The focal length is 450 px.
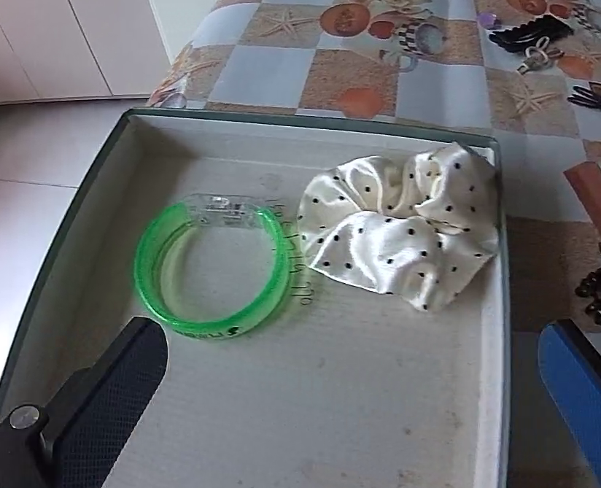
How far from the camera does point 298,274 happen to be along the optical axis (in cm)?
21.5

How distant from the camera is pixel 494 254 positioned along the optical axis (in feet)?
0.59

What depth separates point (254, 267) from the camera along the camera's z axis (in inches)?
8.64

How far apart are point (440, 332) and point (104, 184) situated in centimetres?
19.0

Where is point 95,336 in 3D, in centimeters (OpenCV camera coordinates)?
(-10.5, 4.9, 21.0)

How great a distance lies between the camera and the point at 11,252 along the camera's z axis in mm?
984

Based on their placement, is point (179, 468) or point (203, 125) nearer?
point (179, 468)

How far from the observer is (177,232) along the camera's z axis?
23.5 cm

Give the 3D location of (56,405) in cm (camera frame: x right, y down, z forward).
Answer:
(-4.8, 3.2, 7.4)

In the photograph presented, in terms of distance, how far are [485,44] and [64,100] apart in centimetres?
124.1

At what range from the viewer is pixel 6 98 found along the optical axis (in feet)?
3.87

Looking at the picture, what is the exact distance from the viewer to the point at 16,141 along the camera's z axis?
117.8cm

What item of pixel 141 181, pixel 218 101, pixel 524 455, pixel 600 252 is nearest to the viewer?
pixel 524 455

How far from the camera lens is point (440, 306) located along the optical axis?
0.18 meters

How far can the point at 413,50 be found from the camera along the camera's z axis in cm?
30.3

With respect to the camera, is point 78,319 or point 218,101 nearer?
point 78,319

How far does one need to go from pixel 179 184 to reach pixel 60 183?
1.00m

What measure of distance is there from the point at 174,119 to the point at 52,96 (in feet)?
3.85

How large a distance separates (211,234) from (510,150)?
18.0 centimetres

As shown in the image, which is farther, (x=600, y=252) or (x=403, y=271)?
(x=600, y=252)

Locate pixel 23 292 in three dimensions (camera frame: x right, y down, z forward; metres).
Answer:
(-0.660, 0.131, 0.923)

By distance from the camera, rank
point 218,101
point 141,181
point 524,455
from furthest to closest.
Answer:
1. point 218,101
2. point 141,181
3. point 524,455

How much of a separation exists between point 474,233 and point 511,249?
0.05 metres
